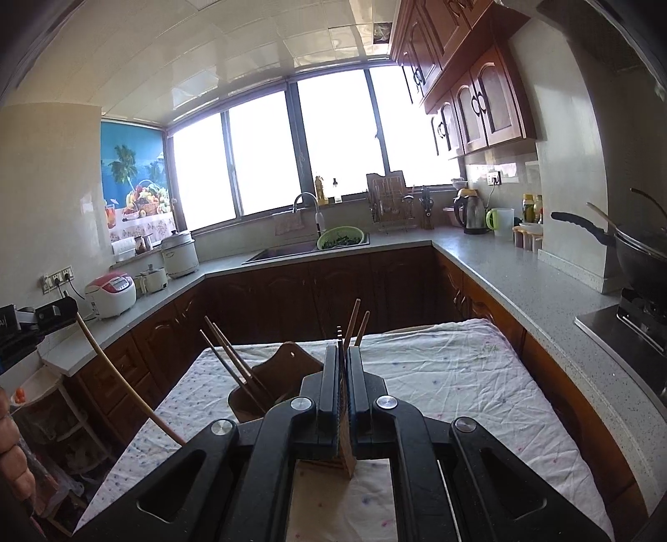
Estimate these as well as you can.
Depth reading at pixel (439, 104), in mm? Leave out the unit. 1260
Depth estimate for pixel (465, 441), please. Give it in mm. Leave out the unit. 57
How far off is pixel (335, 125) from whoever took this picture, in mm? Leave out the unit. 1825
